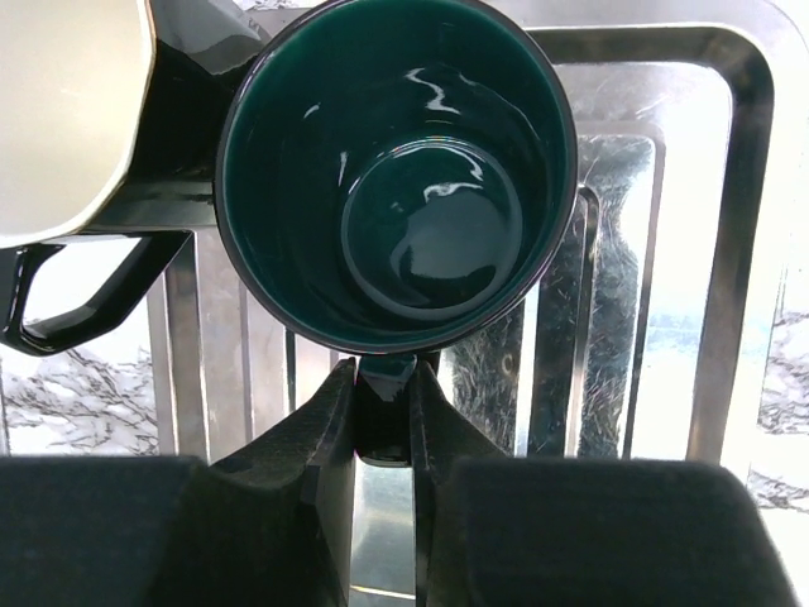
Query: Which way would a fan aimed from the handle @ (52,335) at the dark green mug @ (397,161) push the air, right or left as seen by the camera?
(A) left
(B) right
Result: B
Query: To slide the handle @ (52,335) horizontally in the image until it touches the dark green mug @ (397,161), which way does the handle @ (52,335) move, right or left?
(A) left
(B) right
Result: B
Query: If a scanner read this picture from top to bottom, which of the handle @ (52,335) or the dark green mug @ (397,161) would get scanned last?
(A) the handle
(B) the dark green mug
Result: A
